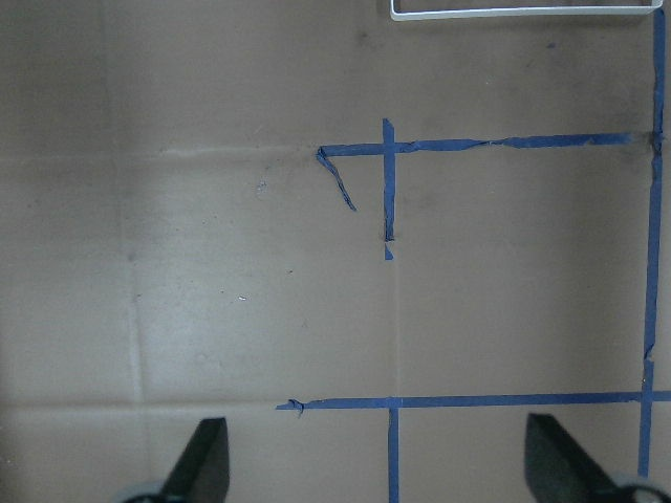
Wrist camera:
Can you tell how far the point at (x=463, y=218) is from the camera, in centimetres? I'd say 44.6 centimetres.
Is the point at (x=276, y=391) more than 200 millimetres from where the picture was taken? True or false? True
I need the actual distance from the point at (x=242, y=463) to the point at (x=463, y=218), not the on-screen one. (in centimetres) My estimate is 32.0 centimetres.
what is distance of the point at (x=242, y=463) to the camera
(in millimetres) About 482 millimetres.
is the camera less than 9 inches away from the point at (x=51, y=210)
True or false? False
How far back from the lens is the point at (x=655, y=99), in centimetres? 42.8 centimetres, roughly.
